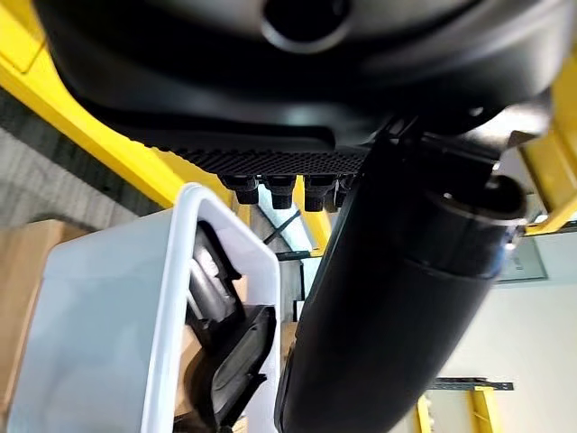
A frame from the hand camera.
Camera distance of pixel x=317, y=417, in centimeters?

Approximately 7.4 centimeters.

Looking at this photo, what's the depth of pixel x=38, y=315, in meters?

Approximately 0.435 meters.

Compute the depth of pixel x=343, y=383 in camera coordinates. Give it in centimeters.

Approximately 6.6 centimeters.

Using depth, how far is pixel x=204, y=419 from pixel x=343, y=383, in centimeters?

Approximately 51.2 centimeters.

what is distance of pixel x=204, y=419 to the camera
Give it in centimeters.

Approximately 45.4 centimeters.

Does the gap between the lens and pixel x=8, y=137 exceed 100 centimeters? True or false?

False.

